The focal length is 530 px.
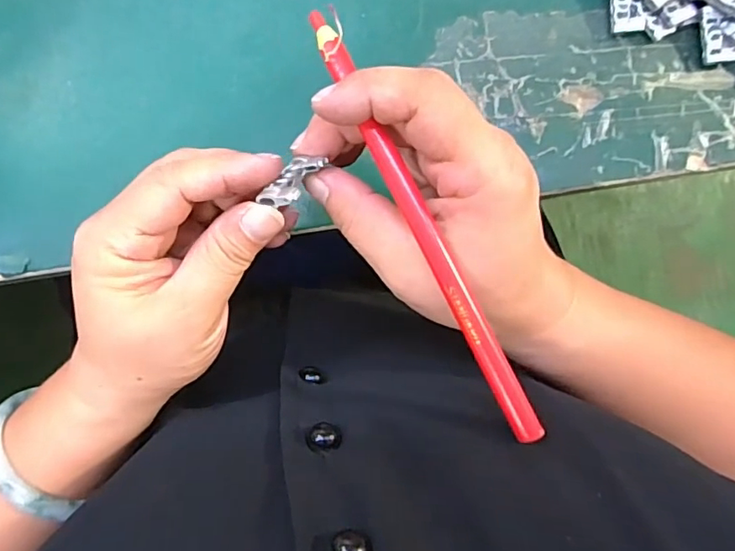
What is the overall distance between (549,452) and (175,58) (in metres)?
0.264

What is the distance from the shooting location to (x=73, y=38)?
275mm

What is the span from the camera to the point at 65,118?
272mm

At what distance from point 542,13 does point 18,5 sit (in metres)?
0.300

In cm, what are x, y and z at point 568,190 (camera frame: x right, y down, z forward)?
(10.4, -4.7, 29.9)

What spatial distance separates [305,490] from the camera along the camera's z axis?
6.71 inches

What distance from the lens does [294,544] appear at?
0.506 feet

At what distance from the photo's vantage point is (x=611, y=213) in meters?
1.070

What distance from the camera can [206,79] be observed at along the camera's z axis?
28.4 cm

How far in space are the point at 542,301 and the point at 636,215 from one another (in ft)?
3.185

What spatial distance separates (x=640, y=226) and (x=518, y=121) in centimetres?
89.1

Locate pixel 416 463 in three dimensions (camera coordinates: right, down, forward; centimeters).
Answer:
(1.4, 6.1, 18.4)

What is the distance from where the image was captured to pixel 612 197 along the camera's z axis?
42.20 inches

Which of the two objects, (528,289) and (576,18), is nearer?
(528,289)

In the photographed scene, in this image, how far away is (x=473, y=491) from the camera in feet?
0.577

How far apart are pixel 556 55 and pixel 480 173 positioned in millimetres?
165

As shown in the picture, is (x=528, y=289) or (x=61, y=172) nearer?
(x=528, y=289)

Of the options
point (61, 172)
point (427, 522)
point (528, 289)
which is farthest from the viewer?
point (61, 172)

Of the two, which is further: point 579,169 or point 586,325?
point 579,169

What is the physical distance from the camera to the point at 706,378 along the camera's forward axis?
0.252 metres

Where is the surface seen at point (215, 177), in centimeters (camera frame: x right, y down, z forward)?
(-5.5, -3.5, 18.1)

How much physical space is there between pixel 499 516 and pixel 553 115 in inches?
8.34

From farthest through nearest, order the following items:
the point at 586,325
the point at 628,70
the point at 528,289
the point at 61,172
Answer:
1. the point at 628,70
2. the point at 61,172
3. the point at 586,325
4. the point at 528,289
